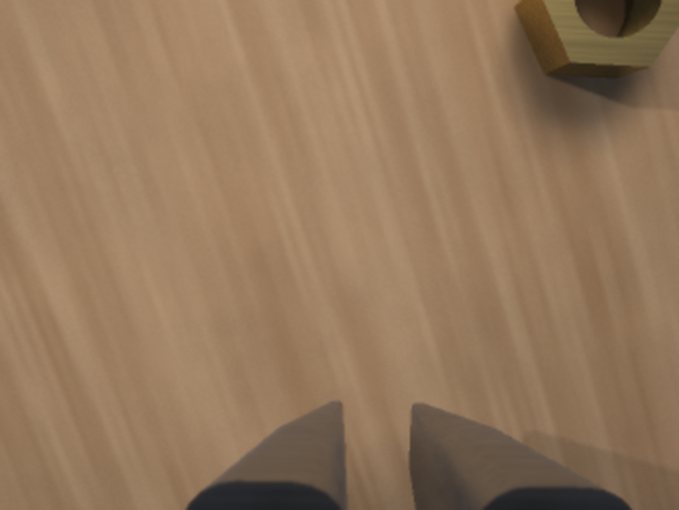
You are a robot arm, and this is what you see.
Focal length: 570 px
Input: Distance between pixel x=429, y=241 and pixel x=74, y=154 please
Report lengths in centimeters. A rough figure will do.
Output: About 10 cm.
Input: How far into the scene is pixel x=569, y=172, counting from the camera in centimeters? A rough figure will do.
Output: About 15 cm.
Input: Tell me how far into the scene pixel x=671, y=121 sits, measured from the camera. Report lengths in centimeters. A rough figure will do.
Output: About 15 cm.
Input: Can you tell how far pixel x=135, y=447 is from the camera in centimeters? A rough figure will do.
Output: About 16 cm.
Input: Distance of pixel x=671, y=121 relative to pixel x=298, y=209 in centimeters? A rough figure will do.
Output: About 10 cm.
